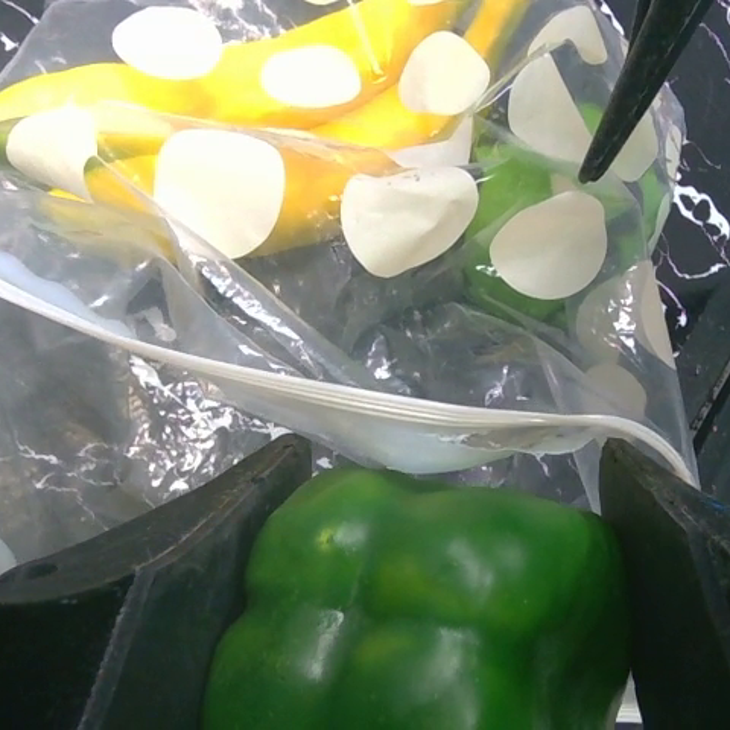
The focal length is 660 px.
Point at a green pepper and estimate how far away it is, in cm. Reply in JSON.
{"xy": [432, 619], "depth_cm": 8.3}
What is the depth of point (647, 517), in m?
0.107
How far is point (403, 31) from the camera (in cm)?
19.8
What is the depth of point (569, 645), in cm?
9.2
